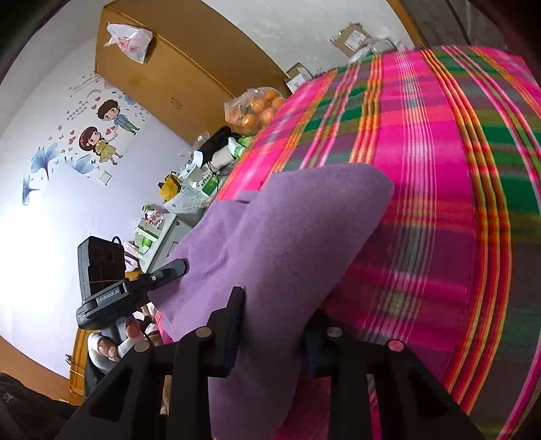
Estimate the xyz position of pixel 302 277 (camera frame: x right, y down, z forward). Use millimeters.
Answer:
(16, 19, 98)

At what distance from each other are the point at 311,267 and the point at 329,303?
2.46 inches

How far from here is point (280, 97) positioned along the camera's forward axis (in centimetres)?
83.0

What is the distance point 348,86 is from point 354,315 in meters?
0.413

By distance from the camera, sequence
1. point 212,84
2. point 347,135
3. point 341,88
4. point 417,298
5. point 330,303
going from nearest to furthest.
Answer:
point 417,298 → point 330,303 → point 347,135 → point 341,88 → point 212,84

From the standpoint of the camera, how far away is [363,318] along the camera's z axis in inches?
4.77

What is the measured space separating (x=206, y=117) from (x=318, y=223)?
1.531m

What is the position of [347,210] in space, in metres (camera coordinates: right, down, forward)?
(0.042, -0.014, 0.105)

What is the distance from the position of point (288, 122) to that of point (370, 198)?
14.09 inches

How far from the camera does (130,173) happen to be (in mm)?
1382

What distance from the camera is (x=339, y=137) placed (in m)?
0.242

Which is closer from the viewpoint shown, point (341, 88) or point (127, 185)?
point (341, 88)

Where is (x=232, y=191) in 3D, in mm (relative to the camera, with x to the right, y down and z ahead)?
(-67, -84, 376)

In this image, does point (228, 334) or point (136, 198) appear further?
point (136, 198)

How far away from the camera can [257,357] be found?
89 mm

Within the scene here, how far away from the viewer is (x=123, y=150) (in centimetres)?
130.8

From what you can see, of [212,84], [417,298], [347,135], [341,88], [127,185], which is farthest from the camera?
[127,185]

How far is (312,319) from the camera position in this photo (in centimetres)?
8.9

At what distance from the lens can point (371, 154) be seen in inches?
7.44

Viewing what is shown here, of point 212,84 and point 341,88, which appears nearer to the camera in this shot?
point 341,88

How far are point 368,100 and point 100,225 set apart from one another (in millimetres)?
1780

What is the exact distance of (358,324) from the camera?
0.122 meters

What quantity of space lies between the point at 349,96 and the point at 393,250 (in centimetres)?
31.0
